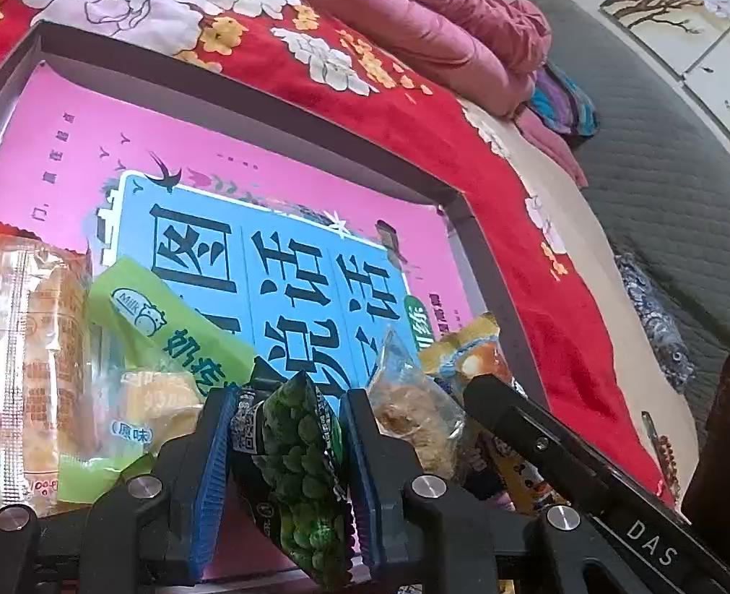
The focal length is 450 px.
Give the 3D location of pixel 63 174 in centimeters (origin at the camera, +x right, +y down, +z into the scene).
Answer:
(-11.8, -4.9, 14.3)

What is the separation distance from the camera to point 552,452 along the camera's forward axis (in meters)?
0.146

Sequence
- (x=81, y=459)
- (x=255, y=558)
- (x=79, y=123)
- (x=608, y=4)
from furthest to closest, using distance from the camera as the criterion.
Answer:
(x=608, y=4) > (x=79, y=123) > (x=255, y=558) > (x=81, y=459)

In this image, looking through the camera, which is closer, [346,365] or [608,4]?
[346,365]

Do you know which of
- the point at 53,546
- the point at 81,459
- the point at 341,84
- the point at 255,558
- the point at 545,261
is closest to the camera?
the point at 53,546

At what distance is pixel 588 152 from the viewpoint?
1.492 m

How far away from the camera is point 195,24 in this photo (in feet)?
0.794

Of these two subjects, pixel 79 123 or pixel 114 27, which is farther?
pixel 114 27

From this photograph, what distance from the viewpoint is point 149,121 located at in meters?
0.190

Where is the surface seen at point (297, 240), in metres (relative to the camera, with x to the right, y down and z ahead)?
(-0.033, -0.028, 0.218)

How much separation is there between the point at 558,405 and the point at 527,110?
1.238m

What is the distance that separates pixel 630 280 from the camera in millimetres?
1121

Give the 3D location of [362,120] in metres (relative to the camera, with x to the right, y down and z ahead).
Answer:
(0.001, -0.138, 0.331)

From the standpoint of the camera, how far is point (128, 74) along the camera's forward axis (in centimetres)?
17.9

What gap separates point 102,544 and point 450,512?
6.0 cm

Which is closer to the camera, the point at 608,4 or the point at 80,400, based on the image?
the point at 80,400

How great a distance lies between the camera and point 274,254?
0.202 metres

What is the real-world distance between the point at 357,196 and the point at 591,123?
1565mm

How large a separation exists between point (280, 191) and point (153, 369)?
0.456 ft

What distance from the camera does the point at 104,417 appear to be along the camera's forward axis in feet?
0.321

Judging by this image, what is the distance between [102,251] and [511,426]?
167 mm

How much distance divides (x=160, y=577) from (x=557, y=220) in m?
0.810

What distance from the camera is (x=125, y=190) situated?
0.532 ft
